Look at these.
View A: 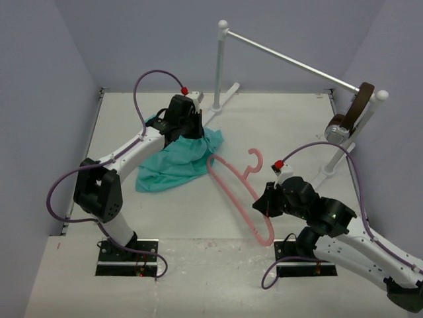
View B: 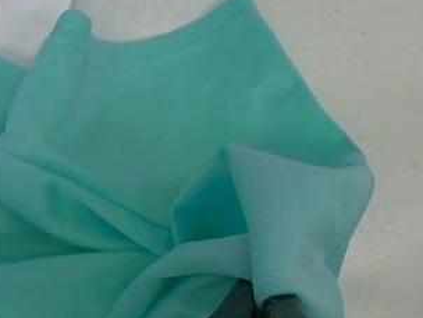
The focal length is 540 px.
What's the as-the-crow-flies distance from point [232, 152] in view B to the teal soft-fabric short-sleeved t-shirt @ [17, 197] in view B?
roughly 110 millimetres
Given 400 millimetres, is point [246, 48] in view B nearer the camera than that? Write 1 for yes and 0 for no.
1
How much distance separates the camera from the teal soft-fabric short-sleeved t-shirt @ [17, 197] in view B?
roughly 266 millimetres
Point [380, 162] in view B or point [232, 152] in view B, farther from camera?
point [380, 162] in view B
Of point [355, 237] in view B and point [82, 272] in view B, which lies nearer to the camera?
point [82, 272] in view B
